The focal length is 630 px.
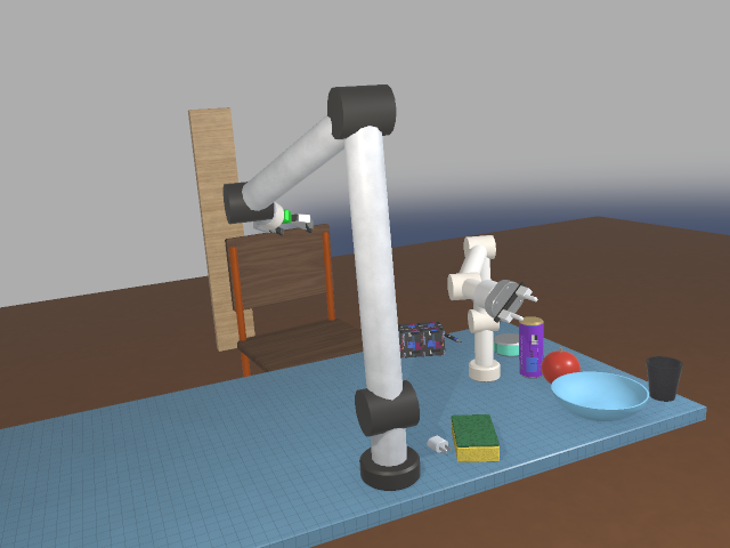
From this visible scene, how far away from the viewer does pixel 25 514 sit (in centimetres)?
102.6

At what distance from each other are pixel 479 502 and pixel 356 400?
118.8cm

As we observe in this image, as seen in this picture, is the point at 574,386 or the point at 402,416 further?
the point at 574,386

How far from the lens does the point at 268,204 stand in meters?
1.192

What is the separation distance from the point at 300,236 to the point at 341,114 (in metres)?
1.487

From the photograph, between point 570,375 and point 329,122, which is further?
point 570,375

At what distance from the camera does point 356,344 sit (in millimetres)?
2241

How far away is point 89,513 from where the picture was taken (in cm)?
102.0

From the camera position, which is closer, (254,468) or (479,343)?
(254,468)

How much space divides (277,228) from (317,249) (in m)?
1.002

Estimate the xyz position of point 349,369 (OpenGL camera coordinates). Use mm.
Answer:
(-39, -237, -1562)

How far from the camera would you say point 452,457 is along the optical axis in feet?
3.724

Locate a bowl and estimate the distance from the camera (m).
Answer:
(600, 395), 1.324 m

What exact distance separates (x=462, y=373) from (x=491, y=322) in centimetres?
16.1

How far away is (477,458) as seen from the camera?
1.111 m

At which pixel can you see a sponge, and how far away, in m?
(475, 438), 1.123 m

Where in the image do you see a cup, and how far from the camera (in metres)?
[663, 377], 1.285 metres

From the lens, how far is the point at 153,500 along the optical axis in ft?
3.435

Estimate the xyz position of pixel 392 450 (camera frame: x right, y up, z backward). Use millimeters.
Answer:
(46, -293, -1044)

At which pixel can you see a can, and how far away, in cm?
(530, 347), 142.7 cm

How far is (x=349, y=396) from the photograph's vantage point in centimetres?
140.6
